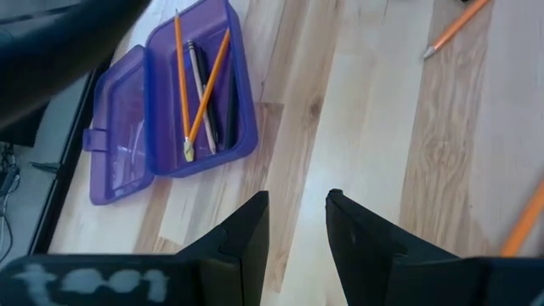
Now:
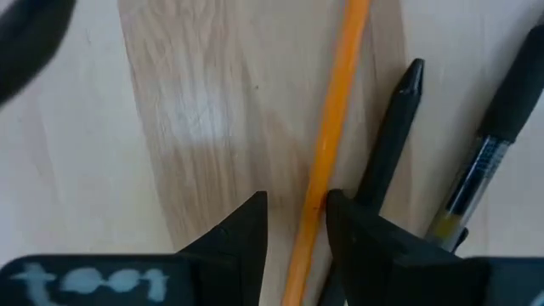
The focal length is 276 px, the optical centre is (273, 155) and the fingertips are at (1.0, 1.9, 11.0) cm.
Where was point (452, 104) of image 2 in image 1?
out of view
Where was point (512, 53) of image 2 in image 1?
out of view
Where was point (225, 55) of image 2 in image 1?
[457, 187]
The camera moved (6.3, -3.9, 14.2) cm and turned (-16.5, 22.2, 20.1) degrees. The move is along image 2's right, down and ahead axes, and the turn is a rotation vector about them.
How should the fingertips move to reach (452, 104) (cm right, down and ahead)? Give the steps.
Same point in image 1: out of view, so can't triangulate
Estimated depth ~ 10.5 cm
Right of the camera = (x - centre x) * depth / focal length = (452 - 273) * 10.5 / 276 = 6.8 cm
Down from the camera = (y - centre y) * depth / focal length = (104 - 155) * 10.5 / 276 = -1.9 cm
Offset = (right, down, depth) - fingertips = (6.8, -1.9, 10.5) - (1.0, 1.9, 11.0) = (5.8, -3.8, -0.5) cm
Is that point where the fingertips would close? no
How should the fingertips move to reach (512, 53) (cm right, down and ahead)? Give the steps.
Same point in image 1: out of view, so can't triangulate
Estimated depth ~ 10.0 cm
Right of the camera = (x - centre x) * depth / focal length = (512 - 273) * 10.0 / 276 = 8.7 cm
Down from the camera = (y - centre y) * depth / focal length = (53 - 155) * 10.0 / 276 = -3.7 cm
Offset = (right, down, depth) - fingertips = (8.7, -3.7, 10.0) - (1.0, 1.9, 11.0) = (7.7, -5.6, -1.0) cm
Is that point where the fingertips would close? no
